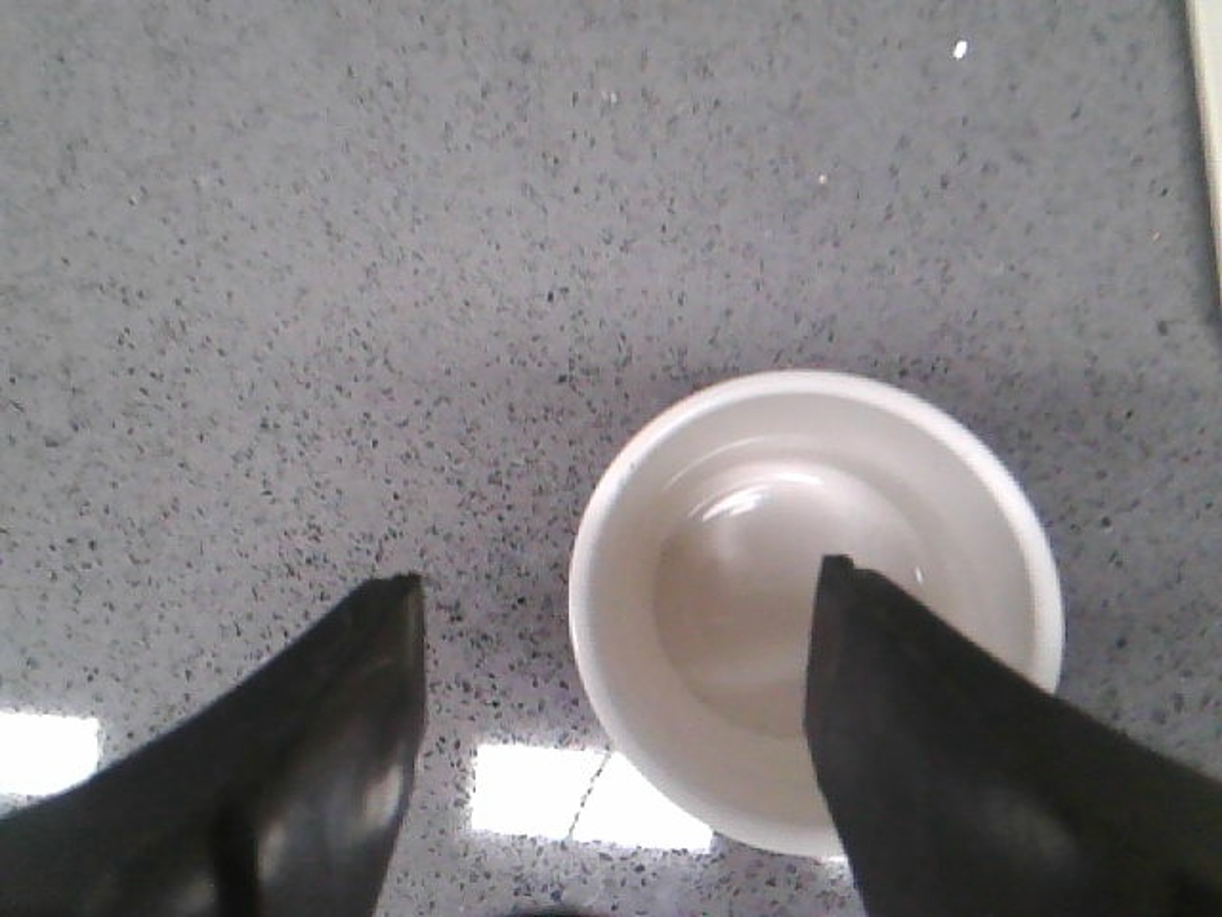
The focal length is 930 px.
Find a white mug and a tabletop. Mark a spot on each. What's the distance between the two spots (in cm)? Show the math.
White mug: at (764, 575), depth ≈ 26.7 cm
Tabletop: at (556, 791), depth ≈ 26.4 cm
Difference across the image ≈ 8.4 cm
Depth difference = 26.7 - 26.4 = 0.3 cm
Total distance = √(difference across the image² + depth difference²) = √(8.4² + 0.3²) = 8.4 cm
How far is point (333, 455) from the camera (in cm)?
29.5
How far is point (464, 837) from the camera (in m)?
0.264
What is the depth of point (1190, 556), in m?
0.256
